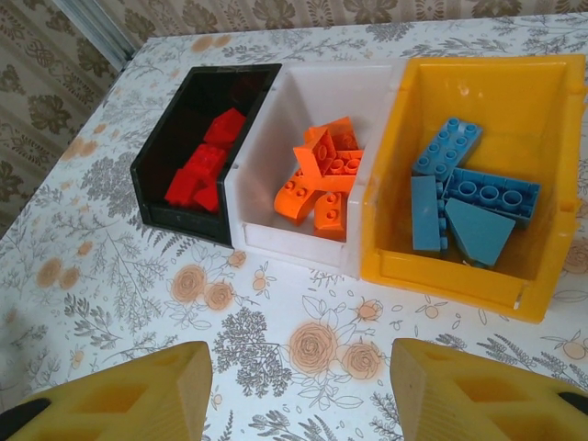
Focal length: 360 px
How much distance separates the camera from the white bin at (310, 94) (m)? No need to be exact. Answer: Around 0.35 m.
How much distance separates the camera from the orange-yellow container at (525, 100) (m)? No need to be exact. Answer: Around 0.27 m.
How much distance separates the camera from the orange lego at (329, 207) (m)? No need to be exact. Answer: Around 0.31 m.
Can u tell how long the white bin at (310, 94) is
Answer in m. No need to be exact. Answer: Around 0.18 m.
